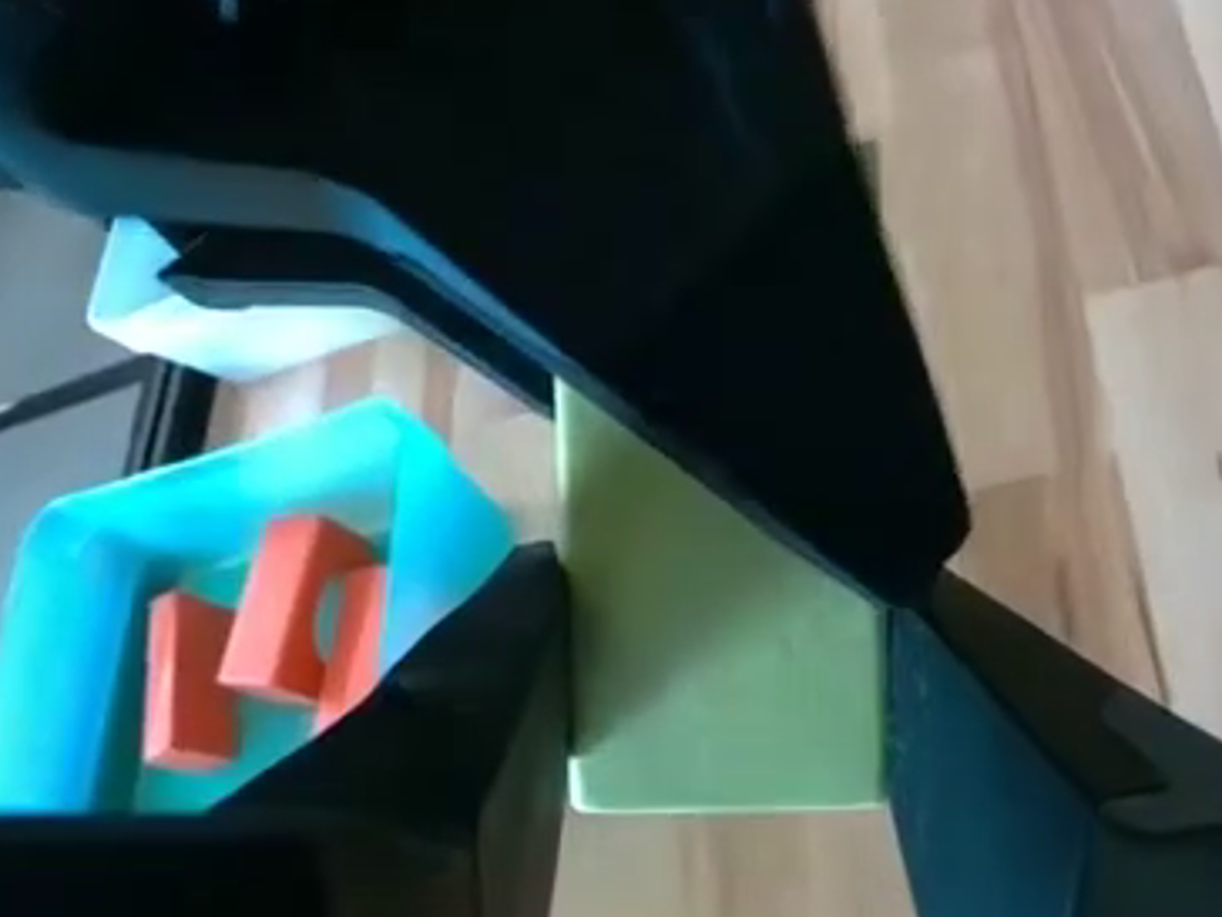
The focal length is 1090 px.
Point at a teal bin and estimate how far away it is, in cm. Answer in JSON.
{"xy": [149, 535], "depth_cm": 41.7}
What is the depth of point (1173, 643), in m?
0.25
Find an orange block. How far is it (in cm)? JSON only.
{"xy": [193, 730], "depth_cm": 38.0}
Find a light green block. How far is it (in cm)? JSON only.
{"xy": [730, 639], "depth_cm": 9.6}
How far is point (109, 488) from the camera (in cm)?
39.0
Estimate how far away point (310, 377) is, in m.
0.46
